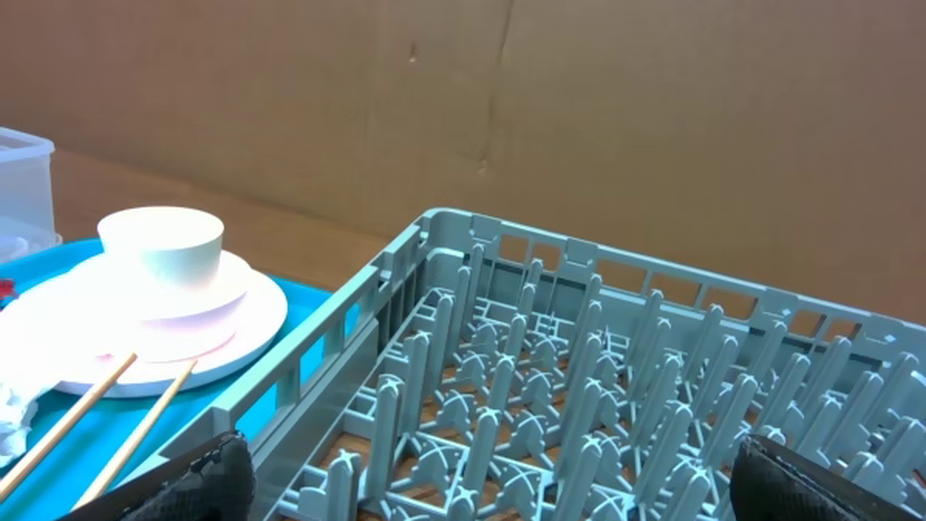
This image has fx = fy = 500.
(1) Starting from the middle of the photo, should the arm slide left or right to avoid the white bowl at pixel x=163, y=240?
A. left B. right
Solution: B.
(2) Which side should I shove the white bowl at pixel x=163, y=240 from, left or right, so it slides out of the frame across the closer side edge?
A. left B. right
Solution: B.
